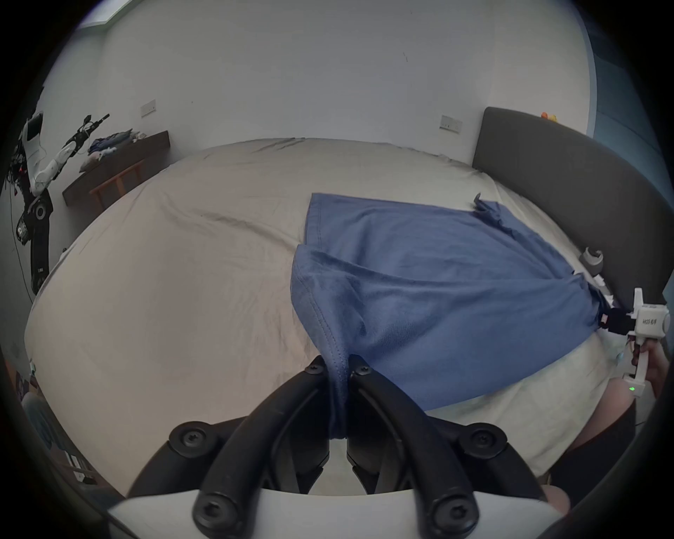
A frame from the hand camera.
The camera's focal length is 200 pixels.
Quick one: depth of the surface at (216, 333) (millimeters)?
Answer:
174
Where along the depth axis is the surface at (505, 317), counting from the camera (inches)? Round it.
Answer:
7
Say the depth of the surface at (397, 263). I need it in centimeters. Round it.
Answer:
25
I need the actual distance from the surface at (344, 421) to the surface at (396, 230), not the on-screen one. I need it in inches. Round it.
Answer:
11
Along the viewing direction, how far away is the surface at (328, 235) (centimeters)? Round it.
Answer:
29
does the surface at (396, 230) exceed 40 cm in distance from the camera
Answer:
No.
